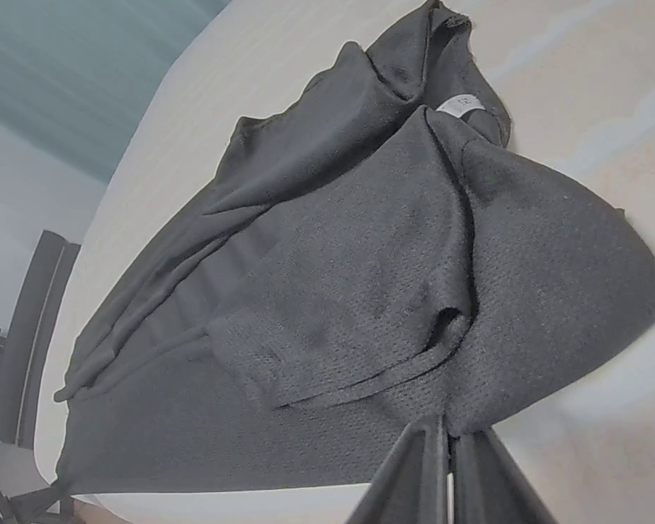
### What's the distance from my viewpoint to the spot at (640,518)? Use a full sentence.
Along the camera's viewing axis, the spot at (640,518) is 2.5 in out.

### What's the length of the vector from the spot at (433,23) to the spot at (307,191)? Use a full sentence.
Measured point to point, the spot at (433,23) and the spot at (307,191) are 4.7 in apart.

### Estimate the true distance between the spot at (600,203) and the spot at (640,518). Use a full sentence.
The spot at (600,203) and the spot at (640,518) are 3.7 in apart.

### Find the distance between the spot at (307,191) and the camera. Use a full sentence.
The spot at (307,191) has a depth from the camera of 8.0 in.

